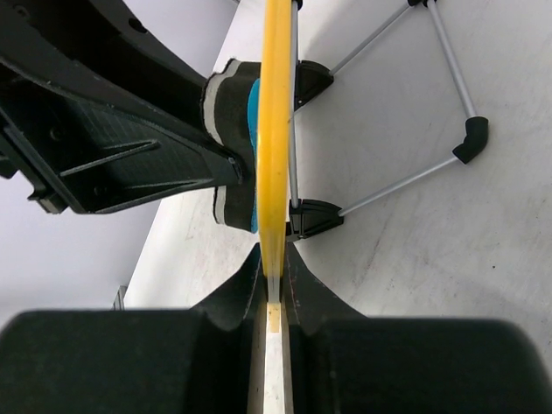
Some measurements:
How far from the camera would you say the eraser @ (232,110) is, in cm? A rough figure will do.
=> 13 centimeters
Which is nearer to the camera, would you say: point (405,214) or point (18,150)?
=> point (18,150)
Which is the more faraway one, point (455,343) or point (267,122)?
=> point (267,122)
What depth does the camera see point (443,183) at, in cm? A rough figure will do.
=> 20 centimeters
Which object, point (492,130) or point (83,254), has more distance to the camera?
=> point (83,254)
